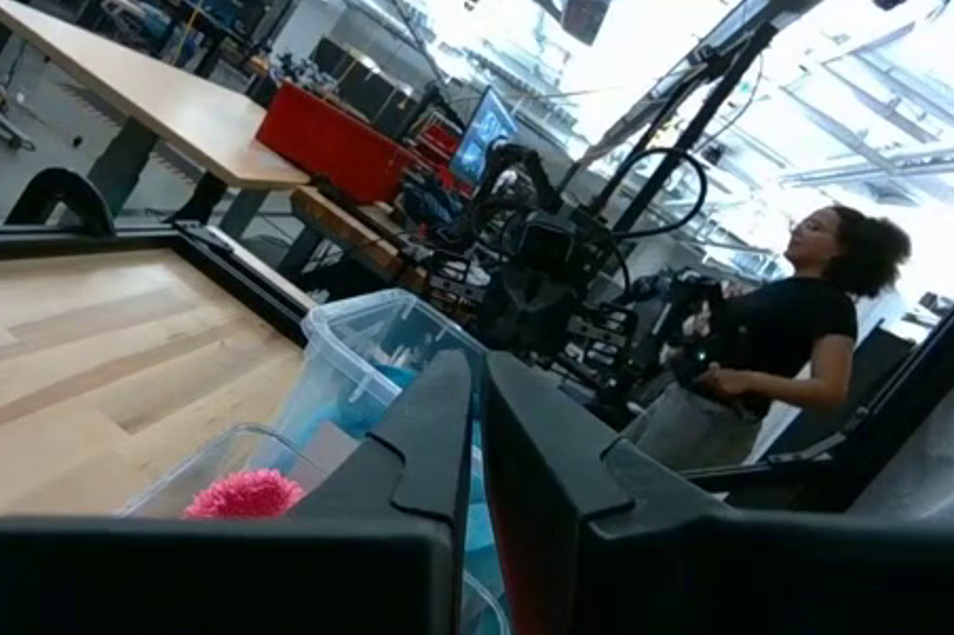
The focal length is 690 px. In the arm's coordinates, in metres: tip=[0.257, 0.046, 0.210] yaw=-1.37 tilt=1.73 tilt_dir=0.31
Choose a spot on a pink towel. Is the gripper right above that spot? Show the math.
Pink towel: at (241, 494)
Going straight down, the gripper lands: below the image
Error right in the image ≈ -0.015 m
Error up in the image ≈ 0.112 m
Image right, in the arm's axes = (cos(yaw), sin(yaw)) = (cos(-1.37), sin(-1.37)) = (0.199, -0.980)
Image up, in the arm's axes = (-sin(yaw), cos(yaw)) = (0.980, 0.199)
Move = error right × image right + error up × image up = -0.015 × (0.199, -0.980) + 0.112 × (0.980, 0.199) = (0.107, 0.037) m
Target = tip + move = (0.257, 0.046) + (0.107, 0.037) = (0.364, 0.083) m
Distance to move = √(0.107² + 0.037²) = 0.113 m
Lined up (within 0.02 m)? 0.113 ≥ 0.02, so no
